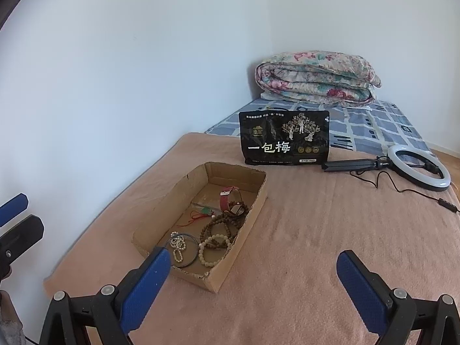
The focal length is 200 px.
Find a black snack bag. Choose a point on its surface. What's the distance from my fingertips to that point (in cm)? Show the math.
Where the fingertips would meet: pixel (253, 245), depth ≈ 12.9 cm
Black snack bag: pixel (274, 137), depth ≈ 51.6 cm
Forward = object depth − fingertip depth = 51.6 − 12.9 = 38.7 cm
Right of the fingertips ≈ 5.9 cm
Down from the fingertips ≈ -17.4 cm
Straight-line distance = √(forward² + right² + down²) = √(38.7² + 5.9² + (-17.4)²) = 42.8 cm
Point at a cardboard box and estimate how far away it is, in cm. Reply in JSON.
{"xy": [196, 192], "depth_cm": 46.5}
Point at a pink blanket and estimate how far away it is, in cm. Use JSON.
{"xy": [282, 321], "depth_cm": 23.7}
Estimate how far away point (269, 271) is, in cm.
30.7
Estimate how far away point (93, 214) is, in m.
0.433
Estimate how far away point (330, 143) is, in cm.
65.5
